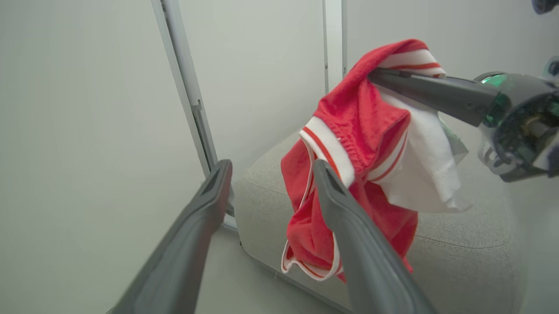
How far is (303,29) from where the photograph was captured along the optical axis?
1160mm

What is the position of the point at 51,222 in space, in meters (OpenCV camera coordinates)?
(-0.471, 0.149, 0.414)

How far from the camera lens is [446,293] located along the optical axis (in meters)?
0.289

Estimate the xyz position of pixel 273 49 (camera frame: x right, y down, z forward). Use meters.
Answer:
(-0.027, -0.460, 0.968)

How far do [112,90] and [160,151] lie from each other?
0.191m

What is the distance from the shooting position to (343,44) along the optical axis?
4.180ft

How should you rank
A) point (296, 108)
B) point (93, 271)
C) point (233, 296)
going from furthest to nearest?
point (296, 108), point (233, 296), point (93, 271)

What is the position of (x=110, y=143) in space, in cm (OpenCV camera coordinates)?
(-39.9, -1.6, 49.3)

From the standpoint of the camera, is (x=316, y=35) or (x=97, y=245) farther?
(x=316, y=35)

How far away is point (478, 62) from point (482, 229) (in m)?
1.060

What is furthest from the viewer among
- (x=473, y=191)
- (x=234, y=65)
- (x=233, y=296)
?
(x=234, y=65)

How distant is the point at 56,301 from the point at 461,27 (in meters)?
1.680

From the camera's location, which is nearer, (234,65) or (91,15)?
(91,15)

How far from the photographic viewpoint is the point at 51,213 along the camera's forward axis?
41.4cm

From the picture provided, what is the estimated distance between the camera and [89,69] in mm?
441

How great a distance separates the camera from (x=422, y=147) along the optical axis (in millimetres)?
145

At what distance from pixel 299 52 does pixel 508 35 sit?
3.044 ft

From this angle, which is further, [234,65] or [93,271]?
[234,65]

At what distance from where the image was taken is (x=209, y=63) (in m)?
0.697

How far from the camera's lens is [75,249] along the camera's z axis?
1.489 ft

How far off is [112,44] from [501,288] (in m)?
0.826

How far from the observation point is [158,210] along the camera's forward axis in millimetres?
611

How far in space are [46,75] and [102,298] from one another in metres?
0.529
